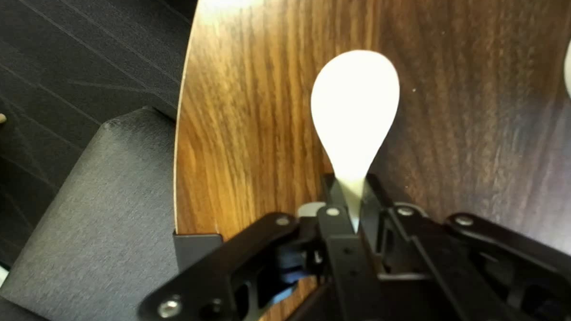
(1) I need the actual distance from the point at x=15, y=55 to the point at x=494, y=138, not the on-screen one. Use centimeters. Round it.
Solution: About 147 centimeters, straight-line.
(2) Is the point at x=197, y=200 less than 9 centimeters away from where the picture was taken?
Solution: No
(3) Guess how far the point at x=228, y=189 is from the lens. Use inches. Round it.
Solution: Depth: 7 inches.
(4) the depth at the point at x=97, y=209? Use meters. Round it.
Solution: It's 0.91 meters away.
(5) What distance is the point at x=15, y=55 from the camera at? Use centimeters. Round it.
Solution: It's 118 centimeters away.
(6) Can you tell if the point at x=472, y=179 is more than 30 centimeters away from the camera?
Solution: No
